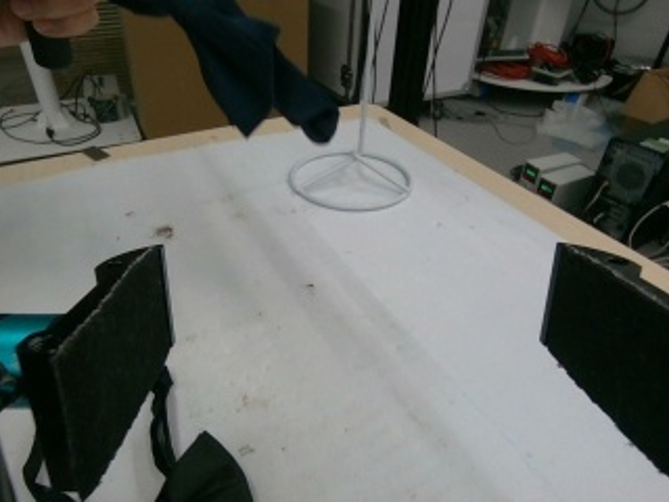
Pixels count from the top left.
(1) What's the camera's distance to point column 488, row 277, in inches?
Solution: 15.3in
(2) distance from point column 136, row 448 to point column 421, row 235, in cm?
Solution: 29.6cm
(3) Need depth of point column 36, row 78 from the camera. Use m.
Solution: 1.889m
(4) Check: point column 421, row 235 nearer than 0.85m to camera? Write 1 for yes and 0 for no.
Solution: 1
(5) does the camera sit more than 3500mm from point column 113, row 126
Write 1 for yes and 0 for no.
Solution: 0
